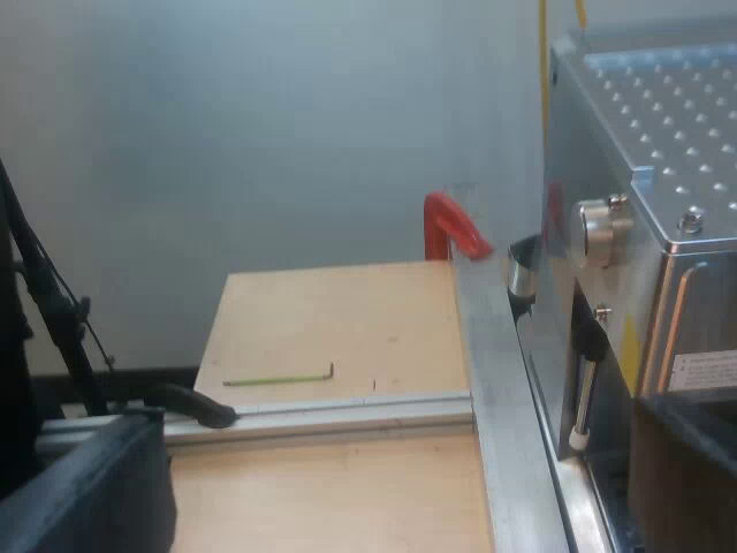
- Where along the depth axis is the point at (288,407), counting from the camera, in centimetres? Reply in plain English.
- The camera is separated from the point at (288,407) by 64.7 cm.
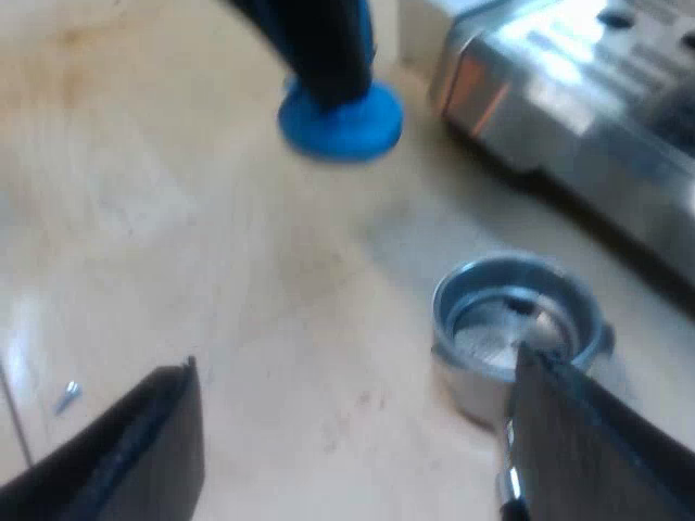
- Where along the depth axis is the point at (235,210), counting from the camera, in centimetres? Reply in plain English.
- The camera is separated from the point at (235,210) by 33.1 cm.
